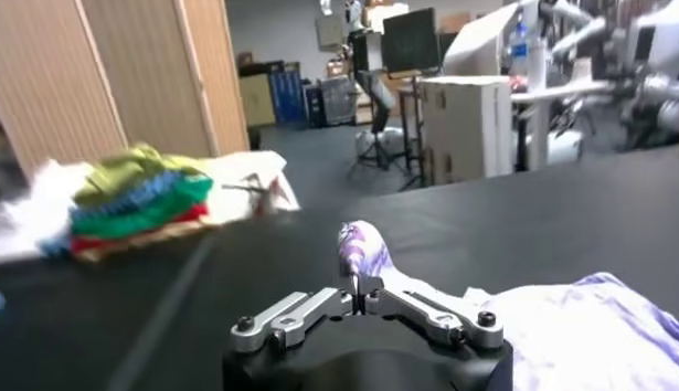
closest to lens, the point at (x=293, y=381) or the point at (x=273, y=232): The point at (x=293, y=381)
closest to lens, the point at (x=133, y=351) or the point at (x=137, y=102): The point at (x=133, y=351)
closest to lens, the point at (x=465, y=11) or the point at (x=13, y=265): The point at (x=13, y=265)
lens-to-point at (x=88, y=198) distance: 65.0 centimetres
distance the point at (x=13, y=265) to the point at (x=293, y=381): 71.2 centimetres
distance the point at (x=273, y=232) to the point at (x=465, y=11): 687.0 centimetres
